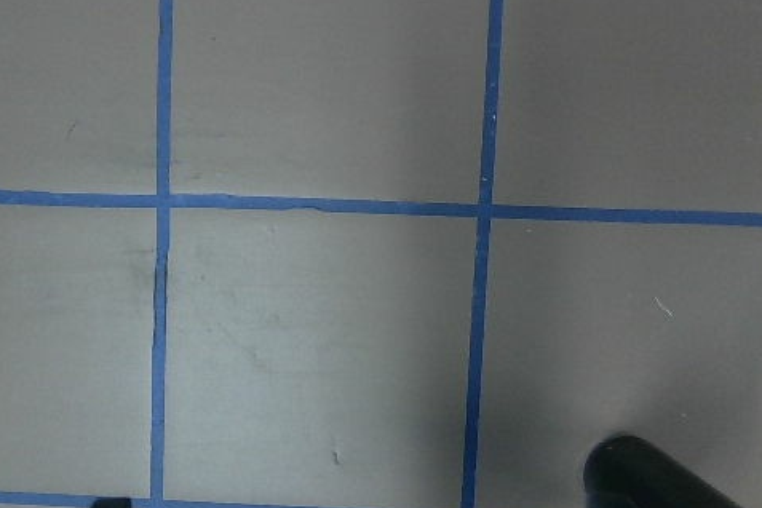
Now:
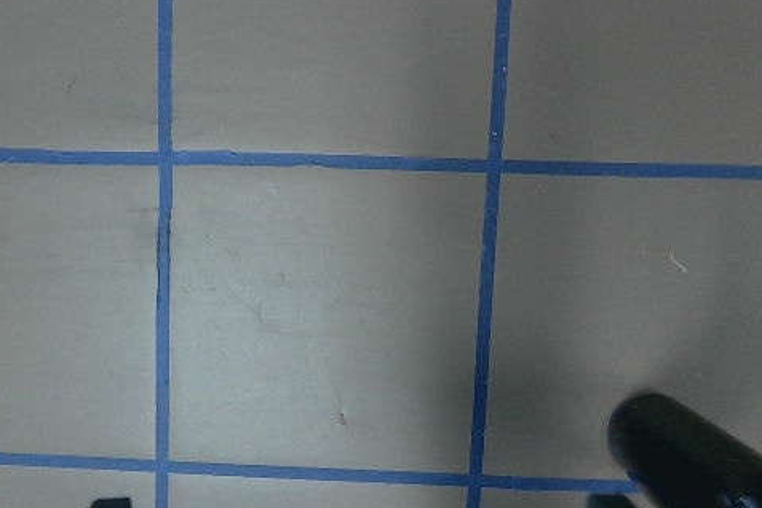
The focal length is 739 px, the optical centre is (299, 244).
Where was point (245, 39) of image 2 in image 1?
[242, 86]
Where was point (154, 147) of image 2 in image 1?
[152, 190]
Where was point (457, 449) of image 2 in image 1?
[449, 489]
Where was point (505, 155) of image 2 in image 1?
[495, 200]
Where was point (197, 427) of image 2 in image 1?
[191, 466]
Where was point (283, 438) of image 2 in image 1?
[277, 477]
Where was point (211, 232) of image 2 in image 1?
[207, 273]
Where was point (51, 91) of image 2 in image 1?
[52, 135]
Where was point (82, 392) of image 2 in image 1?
[78, 431]
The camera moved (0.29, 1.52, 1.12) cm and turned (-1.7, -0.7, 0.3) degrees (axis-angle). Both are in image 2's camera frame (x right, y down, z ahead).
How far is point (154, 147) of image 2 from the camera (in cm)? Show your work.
In image 1: (152, 190)
Lens distortion: small
Without the rotation = (152, 190) rotated by (1.7, 0.7, -0.3) degrees = (161, 169)
Parallax in y = 169 - 147 = 22 px
Pixels from centre = 169 - 244 = -75 px
Depth = (focal length × move down - pixels from centre × move ahead) / parallax = (739 × 1.52 - (-75) × 1.12) / 22 = (1123.28 - (-84)) / 22 = 1207.28 / 22 = 54.9 cm
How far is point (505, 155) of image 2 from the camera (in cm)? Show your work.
In image 1: (495, 200)
Lens distortion: small
Without the rotation = (495, 200) rotated by (1.7, 0.7, -0.3) degrees = (505, 177)
Parallax in y = 177 - 155 = 22 px
Pixels from centre = 177 - 244 = -67 px
Depth = (focal length × move down - pixels from centre × move ahead) / parallax = (739 × 1.52 - (-67) × 1.12) / 22 = (1123.28 - (-75.04)) / 22 = 1198.32 / 22 = 54.5 cm
